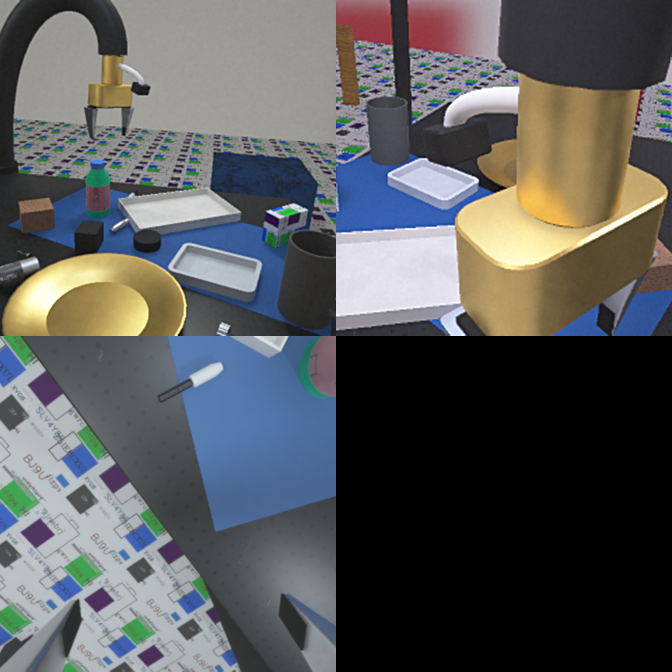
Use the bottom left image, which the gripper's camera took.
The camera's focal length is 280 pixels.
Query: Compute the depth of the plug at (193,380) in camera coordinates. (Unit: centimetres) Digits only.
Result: 22.0
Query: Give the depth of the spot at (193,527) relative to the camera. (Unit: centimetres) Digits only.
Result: 26.7
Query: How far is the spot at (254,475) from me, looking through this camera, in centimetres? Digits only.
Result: 25.8
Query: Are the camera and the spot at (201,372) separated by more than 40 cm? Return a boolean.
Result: False
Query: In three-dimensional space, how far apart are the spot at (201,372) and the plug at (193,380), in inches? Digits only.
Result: 0.3
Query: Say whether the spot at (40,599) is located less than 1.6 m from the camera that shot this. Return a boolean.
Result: True
